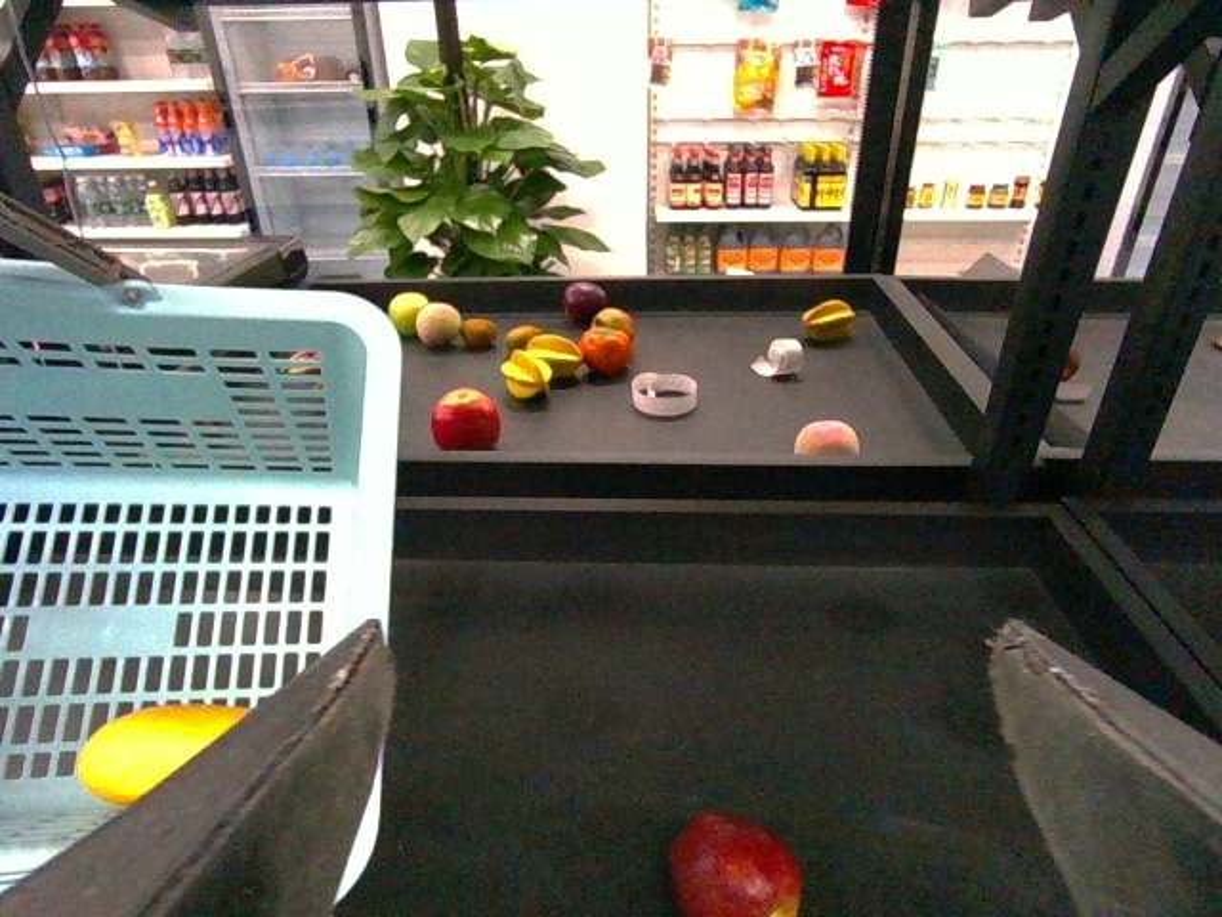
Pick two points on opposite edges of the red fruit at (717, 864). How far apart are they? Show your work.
Physical span: about 8.3 cm
Opposite edges: (669, 864), (797, 864)
Span in pixels = 797 - 669 = 128 px
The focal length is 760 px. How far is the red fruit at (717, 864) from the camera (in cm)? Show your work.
Depth = focal length * physical span / span in pixels = 760 * 8.3 / 128 = 49.3 cm
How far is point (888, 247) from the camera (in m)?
1.77
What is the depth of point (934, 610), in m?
0.75
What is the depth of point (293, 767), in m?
0.07
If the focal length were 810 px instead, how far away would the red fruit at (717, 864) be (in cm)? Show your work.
Depth = focal length * physical span / span in pixels = 810 * 8.3 / 128 = 52.5 cm
